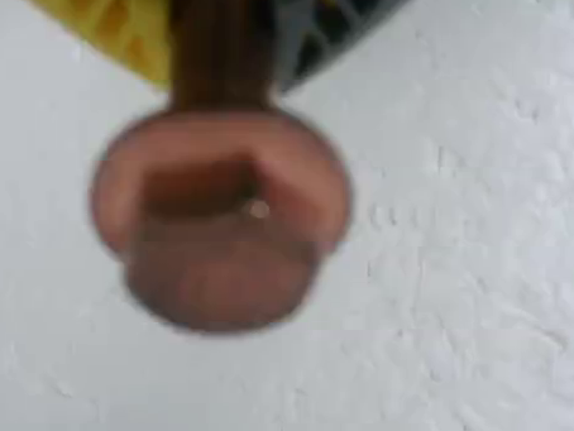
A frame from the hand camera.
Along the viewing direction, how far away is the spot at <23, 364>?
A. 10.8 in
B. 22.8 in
A.
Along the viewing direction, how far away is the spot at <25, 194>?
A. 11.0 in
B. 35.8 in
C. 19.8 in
A.
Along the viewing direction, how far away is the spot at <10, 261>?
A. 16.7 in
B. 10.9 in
B.
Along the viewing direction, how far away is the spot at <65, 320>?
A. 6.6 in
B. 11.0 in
B.
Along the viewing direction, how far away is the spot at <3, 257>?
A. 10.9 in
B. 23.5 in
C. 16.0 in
A.
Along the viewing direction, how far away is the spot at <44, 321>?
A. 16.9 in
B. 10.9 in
B.
